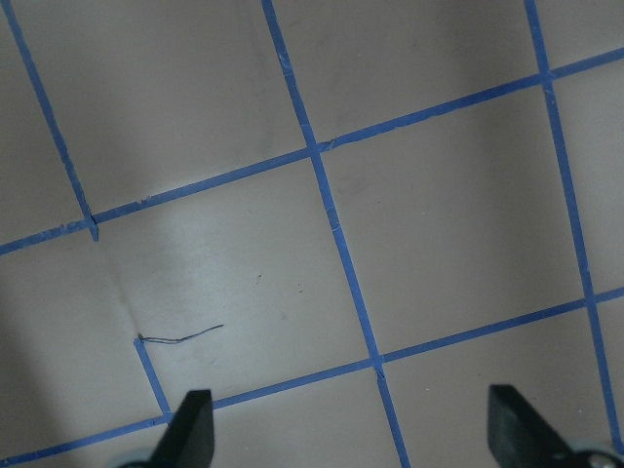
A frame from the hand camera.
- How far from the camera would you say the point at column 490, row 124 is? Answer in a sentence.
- I'd say 0.452 m.
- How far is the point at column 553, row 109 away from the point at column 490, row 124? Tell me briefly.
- Around 0.063 m, point to point.
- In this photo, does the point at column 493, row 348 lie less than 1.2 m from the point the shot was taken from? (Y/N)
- Y
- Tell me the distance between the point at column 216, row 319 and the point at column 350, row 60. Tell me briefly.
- Best guess: 0.304 m.
